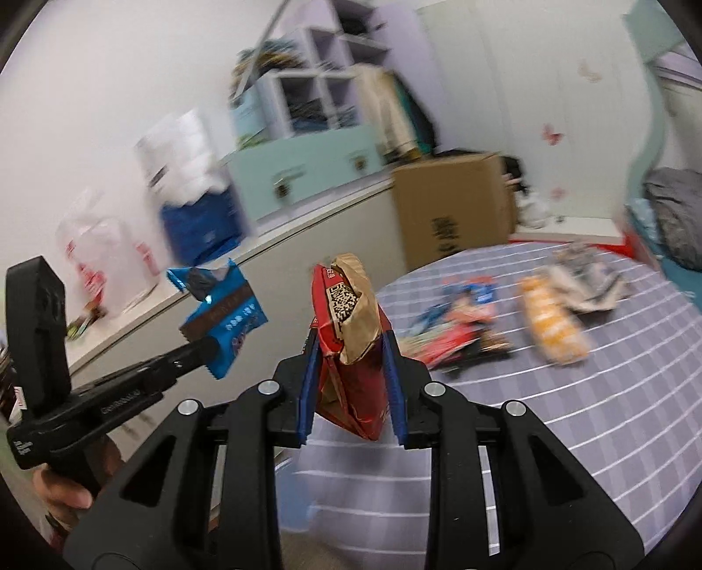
For my depth test, please say which of the blue wrapper at (224, 314) and the point at (215, 250) is the farther object.
A: the point at (215, 250)
B: the blue wrapper at (224, 314)
-> A
Is the gap between the camera and the cardboard box at (452, 211) smaller than 200 centimeters?
A: No
B: Yes
-> B
Depth of the point at (418, 295) from the viewer?
A: 88.2 centimeters
B: 41.5 centimeters
-> B
Estimate the camera's range to the orange bag at (551, 325).
A: 13.6 centimeters
B: 8.5 centimeters
C: 21.8 centimeters
-> C
What is the direct line distance between the point at (215, 250) and the cardboard box at (452, 211)?
A: 22.9 centimeters
B: 45.4 centimeters
C: 11.6 centimeters
D: 90.0 centimeters
-> D
Find the distance between the orange bag at (551, 325) and the blue wrapper at (224, 314).
A: 16.4 centimeters
B: 30.5 centimeters
-> B
The point at (262, 250) to the point at (432, 126), how far?
A: 56.5 centimeters
B: 116.6 centimeters
-> B
